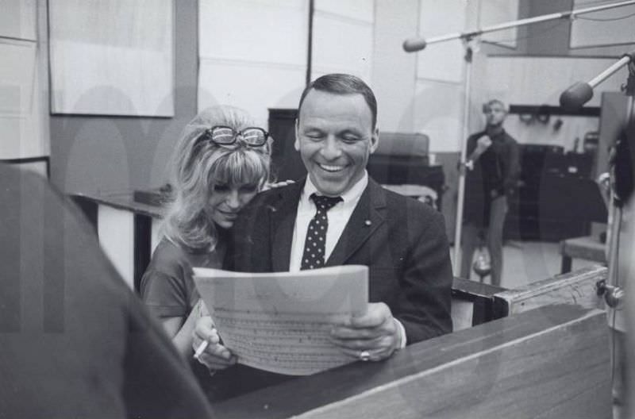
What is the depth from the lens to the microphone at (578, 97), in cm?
147.8
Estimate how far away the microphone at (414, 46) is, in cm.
252.5
